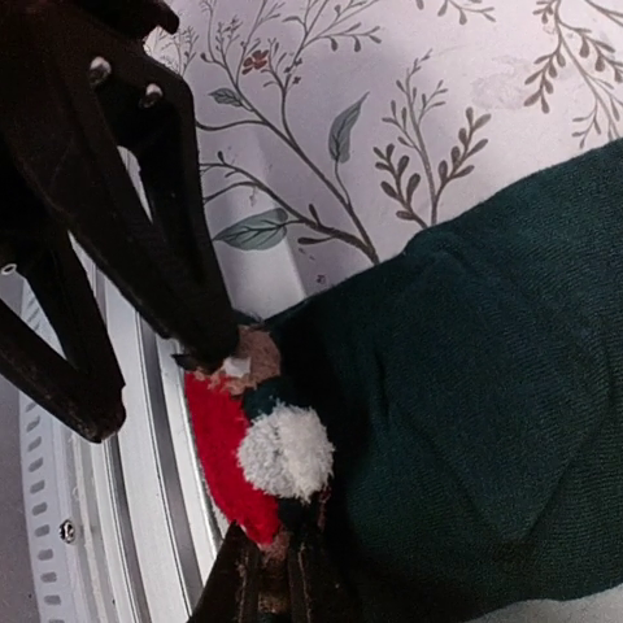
In the gripper's own frame, what is the left/right and up/down move toward the white pompom located at (287, 451)? Report lengths in inches.

0.1 to the right, 1.1 up

